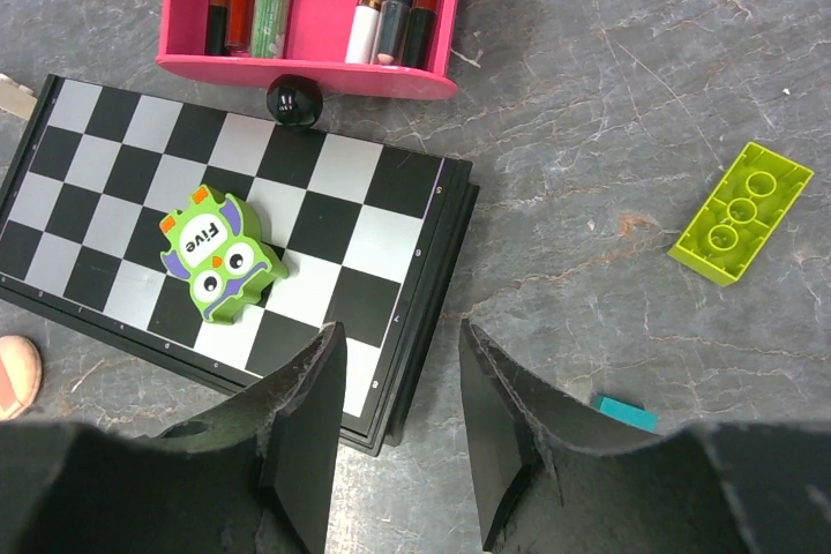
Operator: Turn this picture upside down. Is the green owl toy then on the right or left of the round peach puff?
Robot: Left
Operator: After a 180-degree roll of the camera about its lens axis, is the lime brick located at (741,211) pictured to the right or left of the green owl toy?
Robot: Left
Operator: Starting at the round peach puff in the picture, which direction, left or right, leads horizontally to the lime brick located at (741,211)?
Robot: Right
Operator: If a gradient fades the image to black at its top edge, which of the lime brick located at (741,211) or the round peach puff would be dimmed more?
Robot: The lime brick
